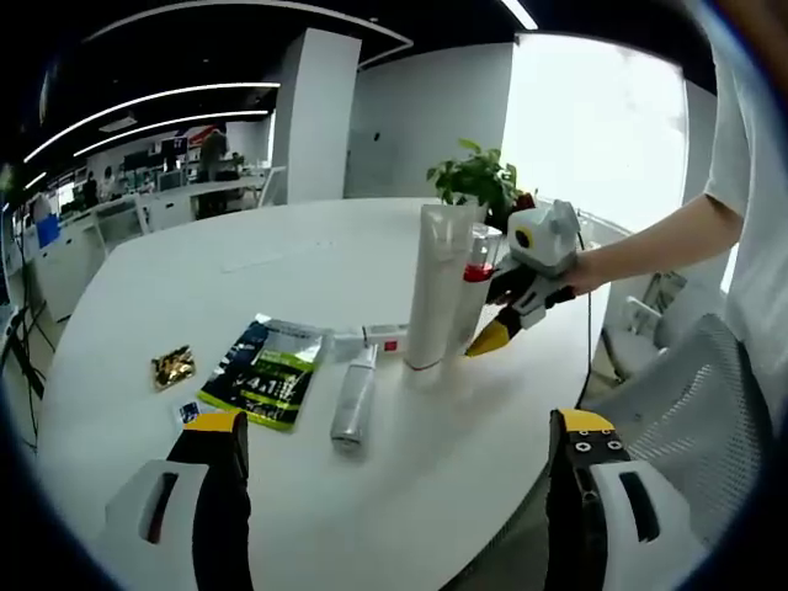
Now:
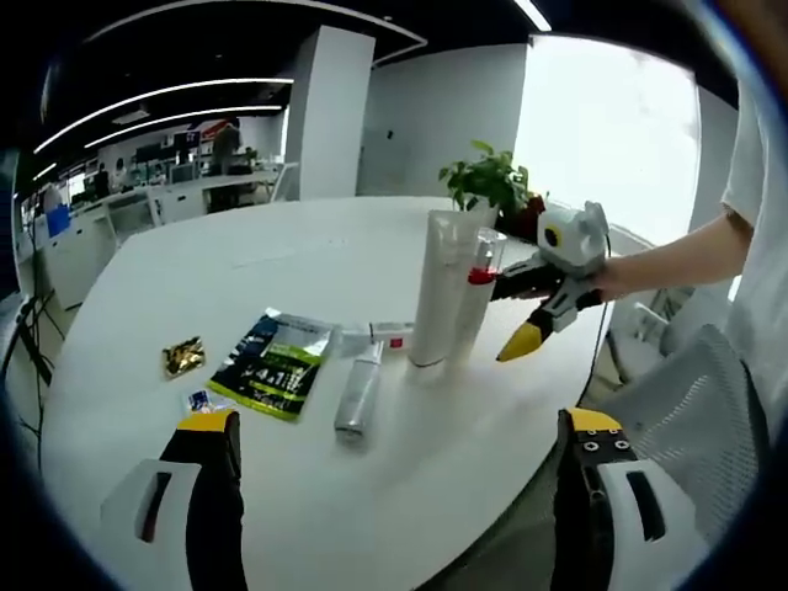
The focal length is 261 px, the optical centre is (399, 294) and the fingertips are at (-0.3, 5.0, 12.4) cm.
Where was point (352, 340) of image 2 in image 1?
[345, 344]
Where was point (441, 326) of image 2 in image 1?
[436, 327]
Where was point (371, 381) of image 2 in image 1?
[366, 386]
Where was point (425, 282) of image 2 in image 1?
[419, 282]
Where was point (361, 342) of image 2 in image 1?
[354, 347]
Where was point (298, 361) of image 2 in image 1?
[290, 368]
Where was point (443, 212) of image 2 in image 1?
[437, 206]
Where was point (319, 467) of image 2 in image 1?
[317, 477]
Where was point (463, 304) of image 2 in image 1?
[459, 303]
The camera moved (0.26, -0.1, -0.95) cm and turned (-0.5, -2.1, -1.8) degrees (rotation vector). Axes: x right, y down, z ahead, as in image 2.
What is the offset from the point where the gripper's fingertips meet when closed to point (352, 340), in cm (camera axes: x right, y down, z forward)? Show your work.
In image 1: (345, 344)
Lens distortion: small
Corrected for the turn = (345, 344) rotated by (0.5, 2.1, 1.8) degrees = (353, 340)
Shift in x = 353 − 352 = 1 px, too small to triangulate
Depth ≈ 30.8 cm
Right of the camera = (x − centre x) × depth / focal length = (352 − 399) × 30.8 / 261 = -5.5 cm
Down from the camera = (y − centre y) × depth / focal length = (340 − 294) × 30.8 / 261 = 5.4 cm
Offset = (right, down, depth) − fingertips = (-5.5, 5.4, 30.8) − (-0.3, 5.0, 12.4) = (-5.2, 0.4, 18.4) cm
Is that point where the fingertips would close? no
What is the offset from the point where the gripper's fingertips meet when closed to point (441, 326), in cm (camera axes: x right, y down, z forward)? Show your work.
In image 1: (436, 327)
Lens distortion: small
Corrected for the turn = (436, 327) rotated by (0.5, 2.1, 1.8) degrees = (445, 326)
Shift in x = 445 − 441 = 4 px, too small to triangulate
Depth ≈ 24.0 cm
Right of the camera = (x − centre x) × depth / focal length = (441 − 399) × 24.0 / 261 = 3.9 cm
Down from the camera = (y − centre y) × depth / focal length = (326 − 294) × 24.0 / 261 = 2.9 cm
Offset = (right, down, depth) − fingertips = (3.9, 2.9, 24.0) − (-0.3, 5.0, 12.4) = (4.2, -2.1, 11.6) cm
Is that point where the fingertips would close? no
